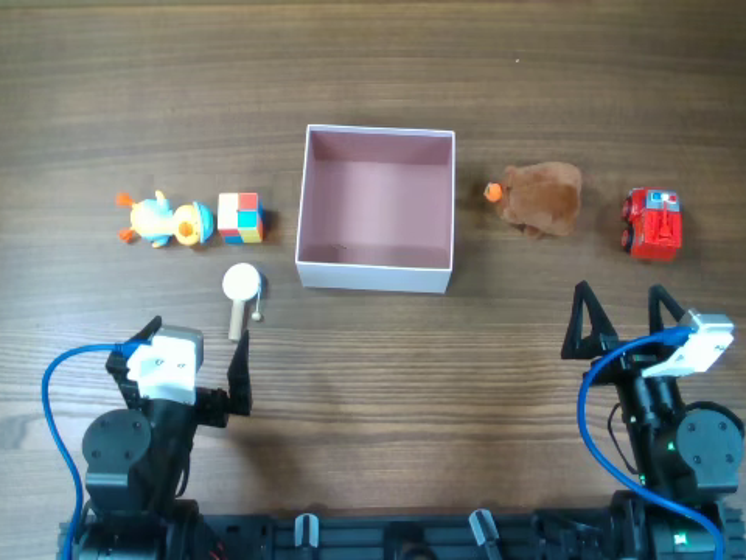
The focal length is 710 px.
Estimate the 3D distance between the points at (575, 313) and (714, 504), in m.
0.22
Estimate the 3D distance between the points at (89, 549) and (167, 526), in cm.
6.6
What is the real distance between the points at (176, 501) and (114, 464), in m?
0.15
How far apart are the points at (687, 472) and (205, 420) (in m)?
0.46
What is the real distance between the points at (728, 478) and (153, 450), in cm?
47.7
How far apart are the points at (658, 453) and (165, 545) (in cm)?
44.1
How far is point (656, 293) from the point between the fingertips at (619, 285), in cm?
4.8
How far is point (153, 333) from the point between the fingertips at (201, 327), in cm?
5.2
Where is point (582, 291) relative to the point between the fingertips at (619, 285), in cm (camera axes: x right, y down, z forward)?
-4.7, 0.6, -2.6
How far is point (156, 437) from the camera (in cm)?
60.7
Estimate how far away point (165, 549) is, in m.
0.61
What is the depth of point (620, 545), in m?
0.71
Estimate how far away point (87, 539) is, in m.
0.61
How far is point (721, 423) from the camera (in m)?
0.60
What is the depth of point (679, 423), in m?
0.60
